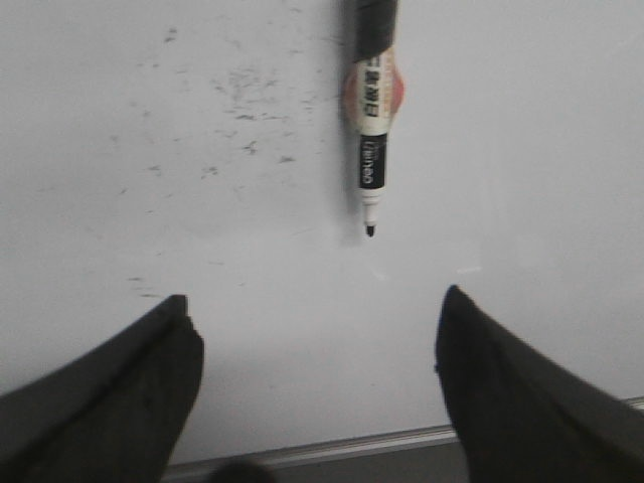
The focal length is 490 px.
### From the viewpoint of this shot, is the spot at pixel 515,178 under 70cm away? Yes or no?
Yes

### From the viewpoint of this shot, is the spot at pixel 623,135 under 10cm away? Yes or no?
No

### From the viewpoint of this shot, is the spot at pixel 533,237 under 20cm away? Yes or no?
No

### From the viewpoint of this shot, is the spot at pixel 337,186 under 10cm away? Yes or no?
No

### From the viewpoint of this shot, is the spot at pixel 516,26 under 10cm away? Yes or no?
No

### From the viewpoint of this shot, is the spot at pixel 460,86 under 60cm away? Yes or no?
Yes

